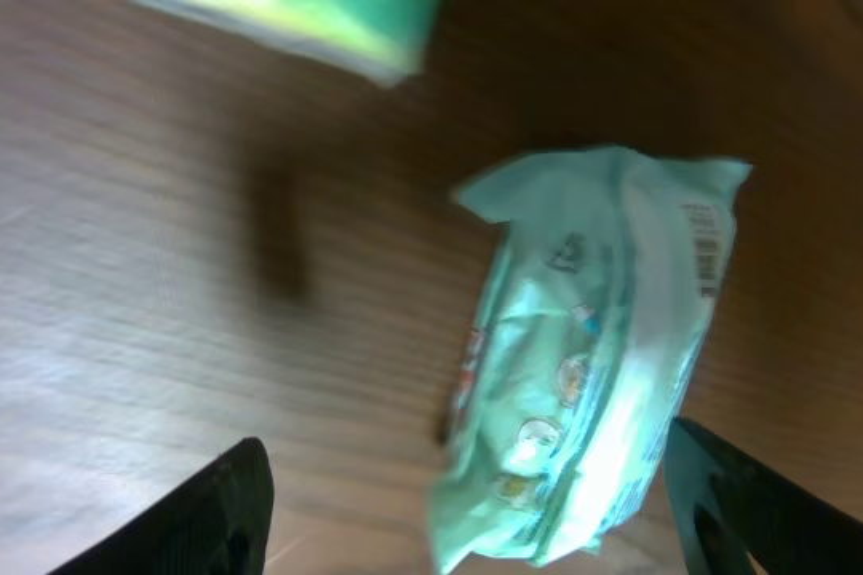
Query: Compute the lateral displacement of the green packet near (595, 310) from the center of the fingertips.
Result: right by 1.2 inches
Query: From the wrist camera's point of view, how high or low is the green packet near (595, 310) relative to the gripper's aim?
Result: up by 0.8 inches
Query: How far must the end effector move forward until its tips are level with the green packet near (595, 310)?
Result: 1.1 inches
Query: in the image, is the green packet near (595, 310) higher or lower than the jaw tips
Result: higher
